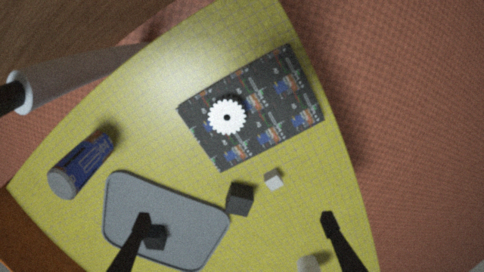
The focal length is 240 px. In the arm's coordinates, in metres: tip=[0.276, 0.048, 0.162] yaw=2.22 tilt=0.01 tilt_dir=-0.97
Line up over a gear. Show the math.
Gear: at (226, 120)
Where the gripper would land: (236, 115)
Error right in the image ≈ -0.014 m
Error up in the image ≈ -0.008 m
Image right, in the arm's axes = (cos(yaw), sin(yaw)) = (cos(2.22), sin(2.22)) = (-0.605, 0.797)
Image up, in the arm's axes = (-sin(yaw), cos(yaw)) = (-0.797, -0.605)
Move = error right × image right + error up × image up = -0.014 × (-0.605, 0.797) + (-0.008) × (-0.797, -0.605) = (0.015, -0.006) m
Target = tip + move = (0.276, 0.048) + (0.015, -0.006) = (0.291, 0.042) m
Length of the move = √(0.015² + (-0.006)²) = 0.016 m
Lined up before moving (within 0.02 m)? 0.016 < 0.02, so yes
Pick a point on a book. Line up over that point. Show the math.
Book: at (265, 103)
Where the gripper would land: (236, 115)
Error right in the image ≈ 0.041 m
Error up in the image ≈ 0.011 m
Image right, in the arm's axes = (cos(yaw), sin(yaw)) = (cos(2.22), sin(2.22)) = (-0.605, 0.797)
Image up, in the arm's axes = (-sin(yaw), cos(yaw)) = (-0.797, -0.605)
Move = error right × image right + error up × image up = 0.041 × (-0.605, 0.797) + 0.011 × (-0.797, -0.605) = (-0.034, 0.026) m
Target = tip + move = (0.276, 0.048) + (-0.034, 0.026) = (0.242, 0.074) m
Length of the move = √((-0.034)² + 0.026²) = 0.043 m
Lined up before moving (within 0.02 m)? 0.043 ≥ 0.02, so no
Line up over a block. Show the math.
Block: at (273, 179)
Where the gripper would land: (236, 115)
Error right in the image ≈ 0.059 m
Error up in the image ≈ -0.115 m
Image right, in the arm's axes = (cos(yaw), sin(yaw)) = (cos(2.22), sin(2.22)) = (-0.605, 0.797)
Image up, in the arm's axes = (-sin(yaw), cos(yaw)) = (-0.797, -0.605)
Move = error right × image right + error up × image up = 0.059 × (-0.605, 0.797) + (-0.115) × (-0.797, -0.605) = (0.056, 0.117) m
Target = tip + move = (0.276, 0.048) + (0.056, 0.117) = (0.332, 0.165) m
Length of the move = √(0.056² + 0.117²) = 0.130 m
Lined up before moving (within 0.02 m)? 0.130 ≥ 0.02, so no
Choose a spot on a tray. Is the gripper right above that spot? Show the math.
Tray: at (168, 208)
Where the gripper would land: (236, 115)
Error right in the image ≈ -0.133 m
Error up in the image ≈ -0.200 m
Image right, in the arm's axes = (cos(yaw), sin(yaw)) = (cos(2.22), sin(2.22)) = (-0.605, 0.797)
Image up, in the arm's axes = (-sin(yaw), cos(yaw)) = (-0.797, -0.605)
Move = error right × image right + error up × image up = -0.133 × (-0.605, 0.797) + (-0.200) × (-0.797, -0.605) = (0.240, 0.015) m
Target = tip + move = (0.276, 0.048) + (0.240, 0.015) = (0.516, 0.063) m
Length of the move = √(0.240² + 0.015²) = 0.240 m
Lined up (within 0.02 m)? 0.240 ≥ 0.02, so no
